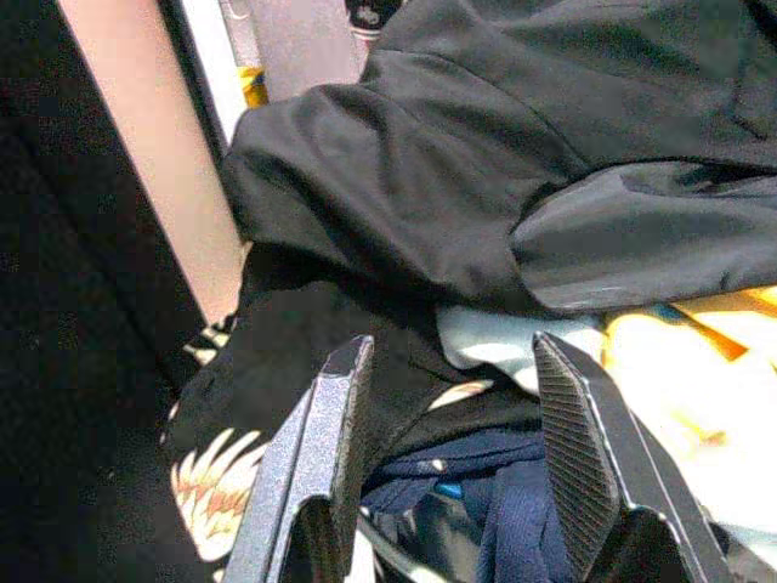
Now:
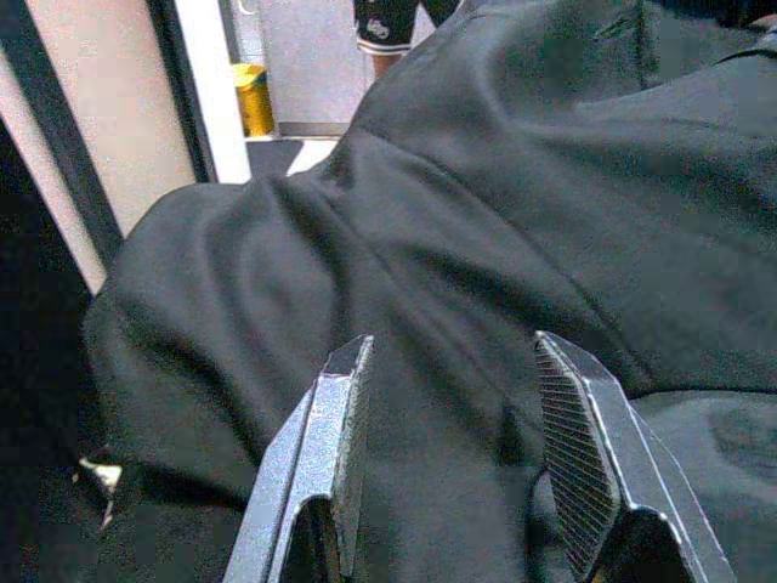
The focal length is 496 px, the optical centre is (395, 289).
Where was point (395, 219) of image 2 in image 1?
[412, 90]
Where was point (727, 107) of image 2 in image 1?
out of view
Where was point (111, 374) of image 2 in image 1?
[247, 196]
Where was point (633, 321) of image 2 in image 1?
[572, 127]
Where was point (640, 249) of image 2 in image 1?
[574, 85]
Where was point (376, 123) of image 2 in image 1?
[390, 43]
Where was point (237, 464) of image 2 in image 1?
[333, 237]
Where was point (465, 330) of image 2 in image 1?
[466, 148]
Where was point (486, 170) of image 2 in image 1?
[469, 52]
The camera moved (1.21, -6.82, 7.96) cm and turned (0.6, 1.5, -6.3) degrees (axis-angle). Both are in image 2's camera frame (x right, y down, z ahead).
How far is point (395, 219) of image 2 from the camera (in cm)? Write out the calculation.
Match in image 1: (412, 90)
Lens distortion: small
Corrected for the turn = (412, 90) rotated by (-0.6, -1.5, 6.3) degrees = (420, 99)
Parallax in y = 99 - 219 = -120 px
Pixels from centre = 99 - 289 = -190 px
Depth = (focal length * move down - pixels from centre * move ahead) / parallax = (496 * (-6.82) - (-190) * 7.96) / (-120) = (-3382.72 - (-1512.4)) / (-120) = -1870.32 / (-120) = 15.6 cm
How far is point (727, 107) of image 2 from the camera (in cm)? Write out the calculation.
Match in image 1: out of view, so can't triangulate
Depth ≈ 16.6 cm
